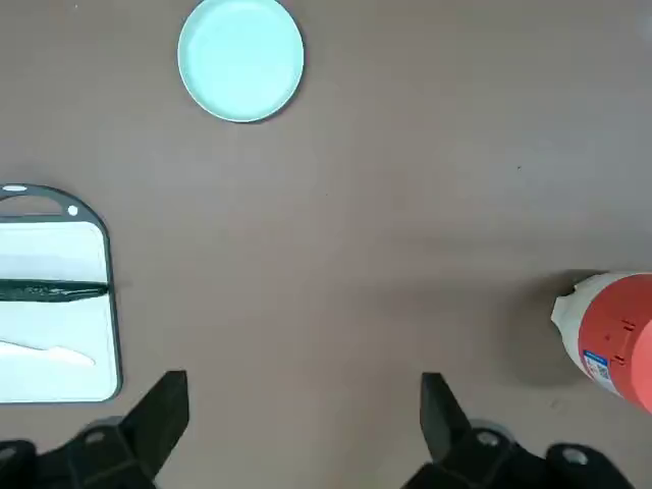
Q1. From this vantage point, how far off is pixel x=213, y=280 in mm?
A1. 639 millimetres

Q2. What's the z-distance of pixel x=126, y=176 from the camera in mm?
A2. 619 millimetres

Q3. In three-dimensional space, how far apart are pixel x=213, y=280 and pixel x=170, y=270 in mm?
A3. 71 millimetres

Q4. Tell me the distance from the viewpoint to pixel x=456, y=102. (Unit: mm)
A4. 596 millimetres

Q5. What depth would a depth sensor at the camera report for pixel x=568, y=35 in mm?
A5. 581 millimetres

Q6. How far is pixel x=313, y=274 from where the picture was taken in mm?
A6. 635 millimetres

Q7. Range to pixel x=250, y=45 in mm?
A7. 585 millimetres

